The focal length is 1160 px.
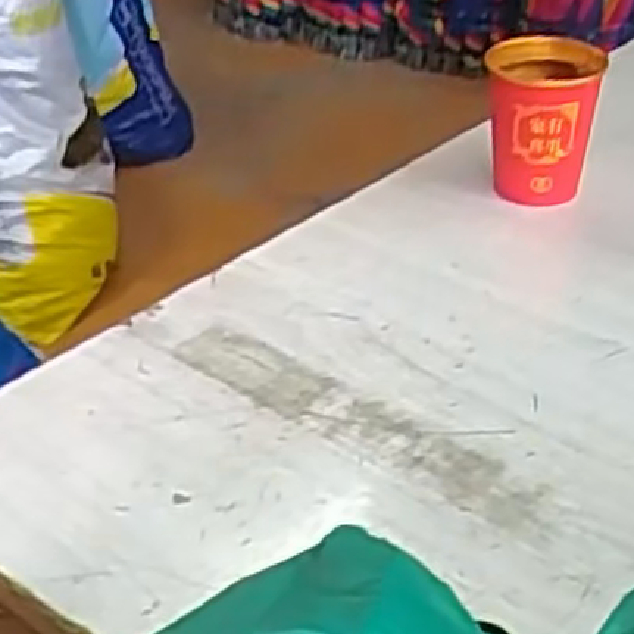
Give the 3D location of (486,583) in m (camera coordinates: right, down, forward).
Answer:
(0.066, 0.104, 0.444)

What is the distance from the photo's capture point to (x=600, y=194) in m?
0.701

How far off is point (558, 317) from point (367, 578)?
304 mm

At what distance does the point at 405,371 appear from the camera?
1.846 ft

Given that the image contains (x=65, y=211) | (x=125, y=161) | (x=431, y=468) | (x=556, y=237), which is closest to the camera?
(x=431, y=468)

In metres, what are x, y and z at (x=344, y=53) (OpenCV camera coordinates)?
(0.067, -0.620, 2.767)

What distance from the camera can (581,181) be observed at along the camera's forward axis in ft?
2.293

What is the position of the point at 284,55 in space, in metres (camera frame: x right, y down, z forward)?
(-0.077, -0.629, 2.829)

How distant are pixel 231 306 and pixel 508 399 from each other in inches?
6.27

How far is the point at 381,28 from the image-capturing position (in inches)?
105.95

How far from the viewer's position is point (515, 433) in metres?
0.520

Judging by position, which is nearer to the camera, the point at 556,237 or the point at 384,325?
the point at 384,325

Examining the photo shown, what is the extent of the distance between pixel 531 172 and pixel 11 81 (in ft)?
4.135

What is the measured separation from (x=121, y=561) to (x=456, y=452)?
153mm

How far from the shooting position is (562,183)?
0.691 metres

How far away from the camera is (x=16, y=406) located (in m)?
0.550

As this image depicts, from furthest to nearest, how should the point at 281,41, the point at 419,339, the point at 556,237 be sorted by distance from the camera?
1. the point at 281,41
2. the point at 556,237
3. the point at 419,339

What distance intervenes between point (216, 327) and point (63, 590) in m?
0.182

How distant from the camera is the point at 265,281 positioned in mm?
635

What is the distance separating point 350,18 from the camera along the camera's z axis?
270.6 cm

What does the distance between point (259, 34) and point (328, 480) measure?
247.6 centimetres

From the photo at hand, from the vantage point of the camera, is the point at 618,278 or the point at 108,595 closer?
the point at 108,595

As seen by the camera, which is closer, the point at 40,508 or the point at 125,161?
the point at 40,508
